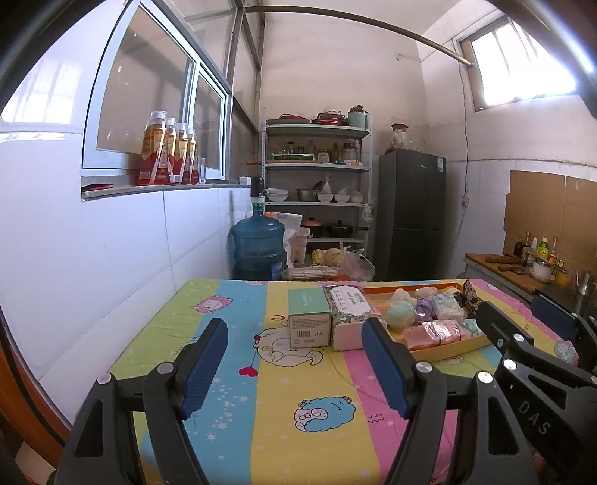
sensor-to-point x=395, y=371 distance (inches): 2.9
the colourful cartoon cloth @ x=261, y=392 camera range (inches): 10.2
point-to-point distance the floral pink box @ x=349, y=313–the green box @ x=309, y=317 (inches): 2.5
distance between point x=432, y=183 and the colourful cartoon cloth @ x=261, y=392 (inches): 83.9
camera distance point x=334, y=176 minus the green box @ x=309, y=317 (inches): 73.8
